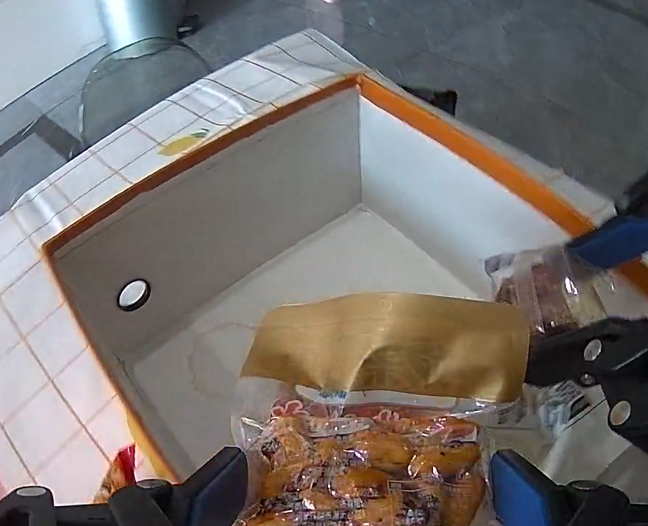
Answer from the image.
The distance from the camera to point [39, 77] is 1.47 metres.
In this image, the depth of point [165, 522] is roughly 0.08 metres.
A straight line from point [201, 312] to point [167, 93] would be 1.15 metres long.
From where the picture was taken, point [167, 93] is about 1.35 metres away.
